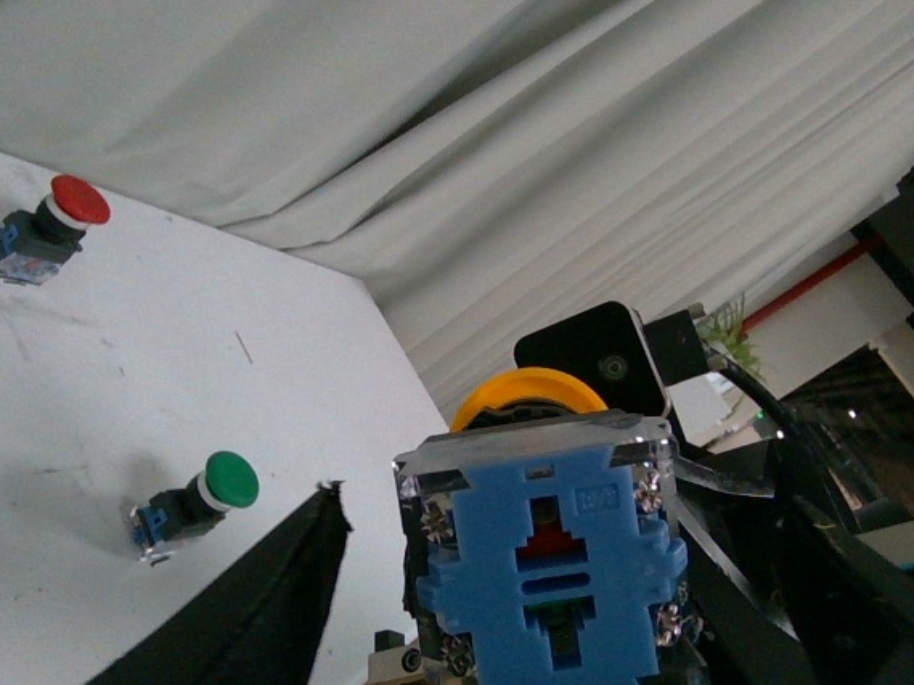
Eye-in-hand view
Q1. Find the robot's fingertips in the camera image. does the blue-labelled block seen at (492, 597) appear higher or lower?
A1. Lower.

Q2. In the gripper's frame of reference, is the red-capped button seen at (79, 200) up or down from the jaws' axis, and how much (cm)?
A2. Down: 4.7cm.

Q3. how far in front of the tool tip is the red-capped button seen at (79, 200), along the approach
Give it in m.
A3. Roughly 0.327m.

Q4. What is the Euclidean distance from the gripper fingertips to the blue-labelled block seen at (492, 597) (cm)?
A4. Roughly 2.3cm.

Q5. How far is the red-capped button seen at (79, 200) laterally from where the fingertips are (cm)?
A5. Left: 27.6cm.

